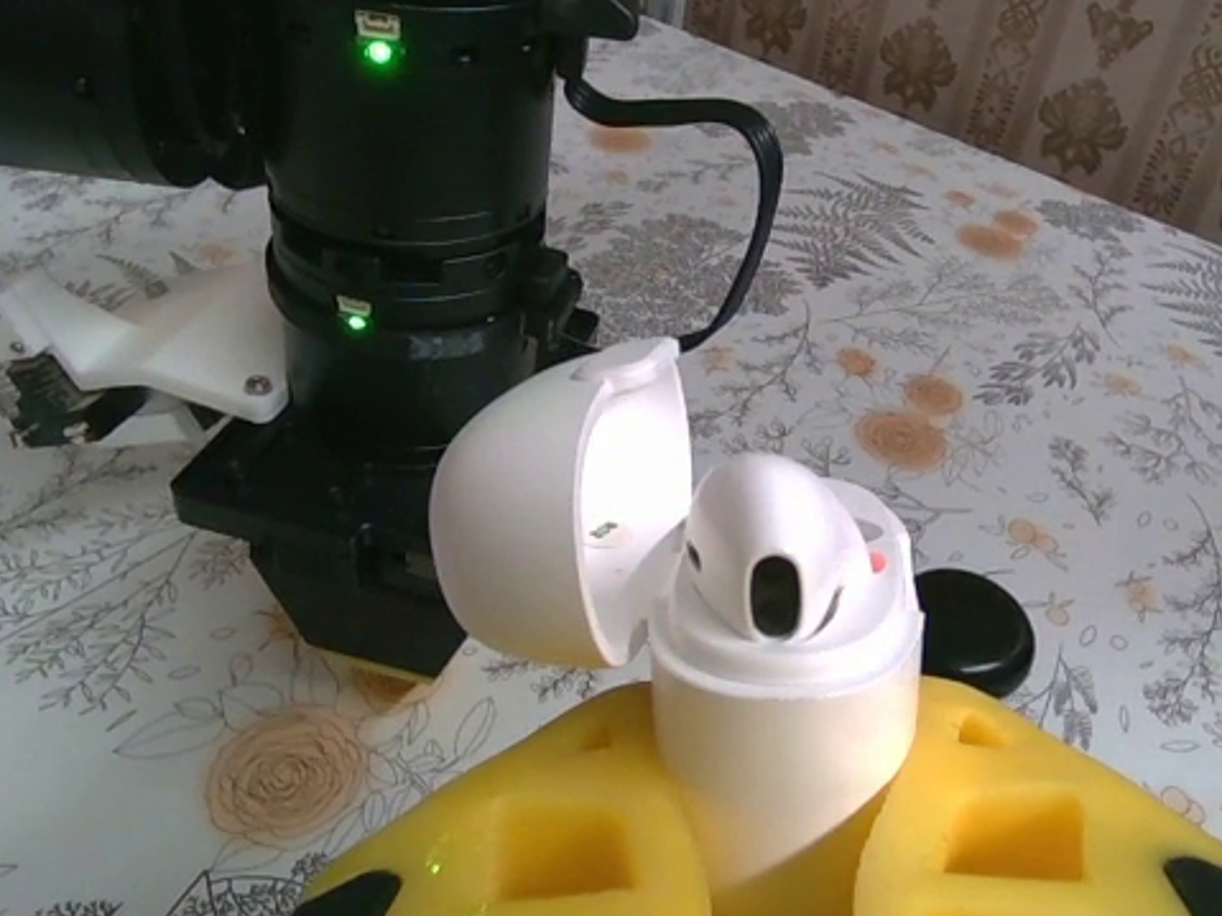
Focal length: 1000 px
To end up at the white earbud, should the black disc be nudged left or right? left
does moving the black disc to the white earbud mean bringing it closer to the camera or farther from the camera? closer
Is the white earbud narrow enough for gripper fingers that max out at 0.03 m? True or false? true
